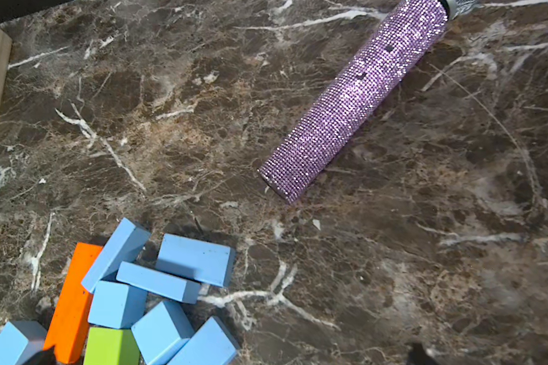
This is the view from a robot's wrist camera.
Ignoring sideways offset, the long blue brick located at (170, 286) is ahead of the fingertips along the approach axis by 12.9 cm.
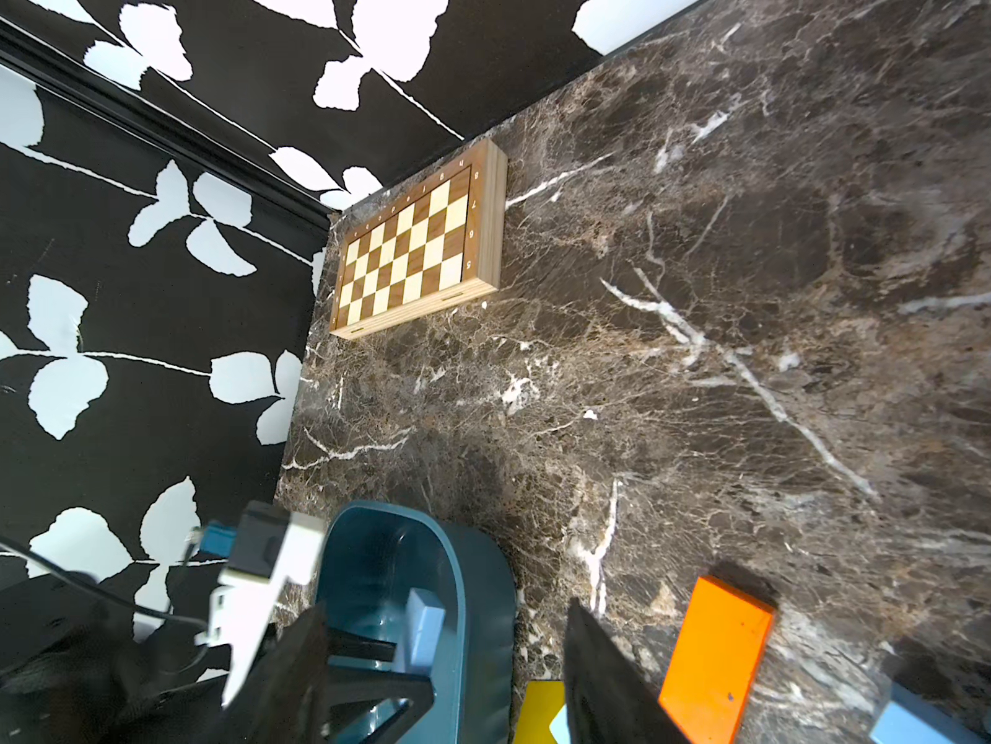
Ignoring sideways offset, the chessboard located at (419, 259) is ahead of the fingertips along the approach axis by 33.3 cm.
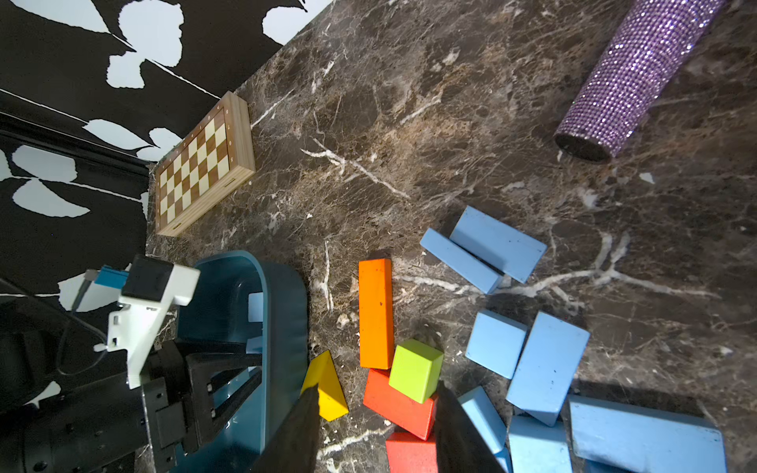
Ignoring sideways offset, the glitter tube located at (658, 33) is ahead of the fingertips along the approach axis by 11.5 cm.
